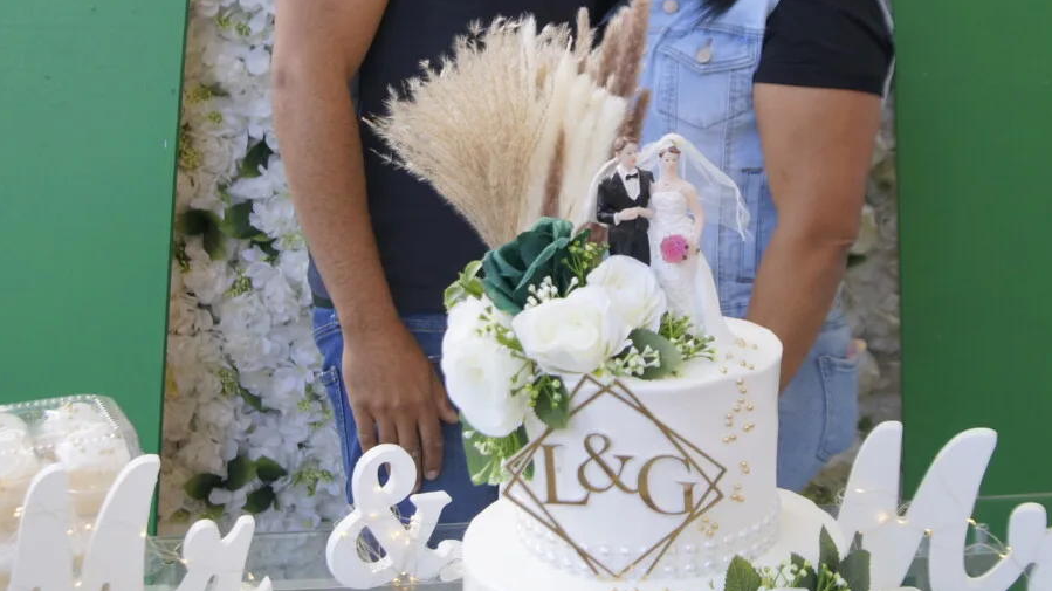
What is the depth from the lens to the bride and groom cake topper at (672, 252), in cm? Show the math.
Edges: (603, 166), (731, 342)
Physical size across the view ≈ 19.0 cm
Size in the image = √((731 − 603)² + (342 − 166)²) = 218 px
Focal length ≈ 1540 px
Distance from the camera = focal length × physical size / size in the image = 1540 × 19.0 / 218 = 134.2 cm
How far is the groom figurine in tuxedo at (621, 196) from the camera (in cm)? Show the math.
Edges: (628, 143), (623, 255)
Physical size across the view ≈ 9.8 cm
Size in the image = √((628 − 623)² + (255 − 143)²) = 112 px
Distance from the camera = focal length × physical size / size in the image = 1540 × 9.8 / 112 = 134.8 cm
